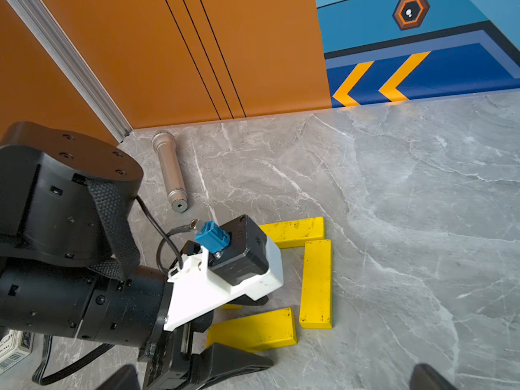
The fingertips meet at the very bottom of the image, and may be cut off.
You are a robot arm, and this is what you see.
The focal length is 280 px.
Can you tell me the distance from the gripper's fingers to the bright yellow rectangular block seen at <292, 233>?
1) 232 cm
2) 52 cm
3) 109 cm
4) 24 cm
4)
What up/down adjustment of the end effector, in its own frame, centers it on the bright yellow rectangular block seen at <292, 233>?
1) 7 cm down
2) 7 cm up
1)
